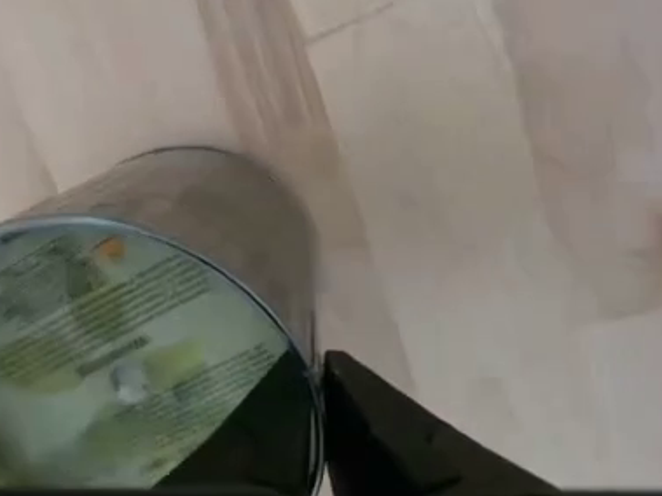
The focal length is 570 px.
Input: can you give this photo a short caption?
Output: clear round container over a wooden surface
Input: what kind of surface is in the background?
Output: light wood planks
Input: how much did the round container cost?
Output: can't tell from the photo
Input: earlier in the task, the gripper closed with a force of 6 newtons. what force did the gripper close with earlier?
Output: it closed with a force of 6 newtons.
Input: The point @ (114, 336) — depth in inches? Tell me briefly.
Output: Approximately 4.8in.
